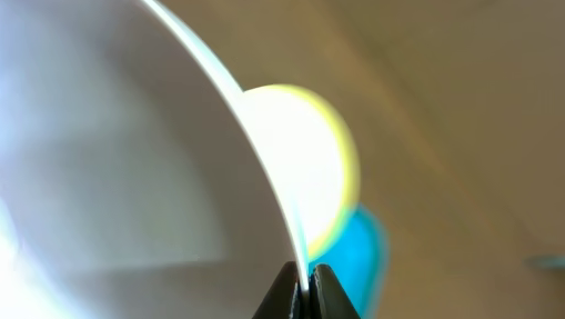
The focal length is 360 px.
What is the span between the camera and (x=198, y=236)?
12.0 centimetres

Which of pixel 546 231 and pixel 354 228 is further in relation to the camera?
pixel 546 231

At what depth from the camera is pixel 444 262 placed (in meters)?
0.558

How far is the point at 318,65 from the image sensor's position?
0.468 m

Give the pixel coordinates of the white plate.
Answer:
(98, 173)

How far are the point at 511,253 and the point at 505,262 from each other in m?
0.034

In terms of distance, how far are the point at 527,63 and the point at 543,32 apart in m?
0.050

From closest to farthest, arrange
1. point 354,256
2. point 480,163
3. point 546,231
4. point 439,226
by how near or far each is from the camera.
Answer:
point 354,256 → point 439,226 → point 480,163 → point 546,231

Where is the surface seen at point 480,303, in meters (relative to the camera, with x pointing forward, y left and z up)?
(0.598, -0.339, -0.247)

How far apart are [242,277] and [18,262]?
100 millimetres

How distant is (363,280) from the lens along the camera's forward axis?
1.457 ft

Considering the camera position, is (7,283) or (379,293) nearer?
(7,283)

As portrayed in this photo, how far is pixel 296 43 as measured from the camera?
453 millimetres

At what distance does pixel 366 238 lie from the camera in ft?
1.507

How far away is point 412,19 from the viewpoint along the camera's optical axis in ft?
1.596

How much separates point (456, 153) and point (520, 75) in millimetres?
198

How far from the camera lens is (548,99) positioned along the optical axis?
0.487m

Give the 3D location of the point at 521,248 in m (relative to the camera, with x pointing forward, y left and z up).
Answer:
(0.735, -0.508, -0.189)
